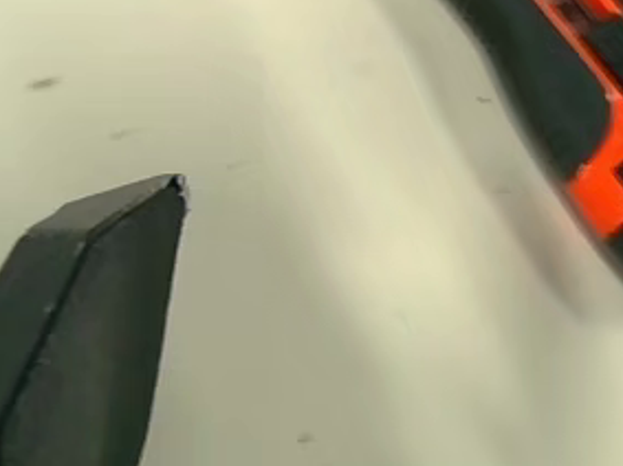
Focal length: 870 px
<question>Checking: how far is the surface at (x=608, y=34) from my camera right now?</question>
<answer>162 millimetres</answer>
<question>Could you estimate how far the surface at (x=443, y=7) is from the camera?</question>
<answer>175 millimetres</answer>
<question>Distance from camera: which is greater, the surface at (x=414, y=445) or the surface at (x=42, y=398)?</question>
<answer>The surface at (x=414, y=445)</answer>
<question>Quick one: depth of the surface at (x=597, y=86)?</question>
<answer>158 millimetres</answer>
<question>What is the depth value of the surface at (x=509, y=132)?</question>
<answer>167 millimetres</answer>
<question>From the camera, how far is the surface at (x=522, y=350)?</question>
<answer>154 millimetres</answer>
